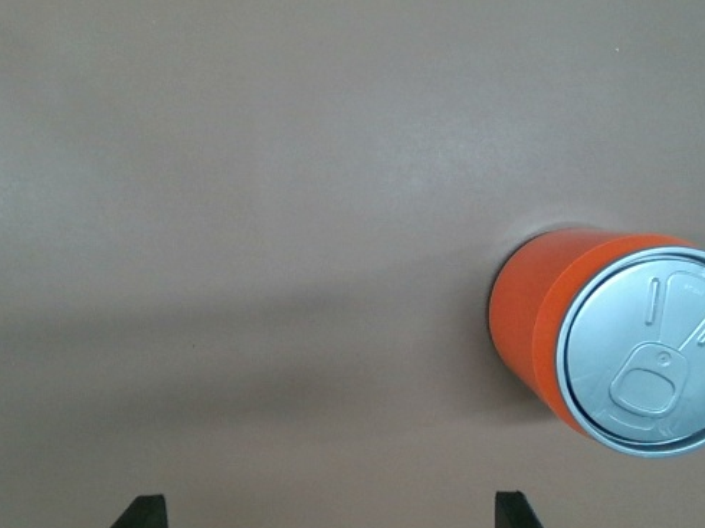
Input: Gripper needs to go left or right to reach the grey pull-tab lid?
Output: right
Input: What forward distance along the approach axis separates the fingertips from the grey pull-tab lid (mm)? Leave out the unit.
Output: 254
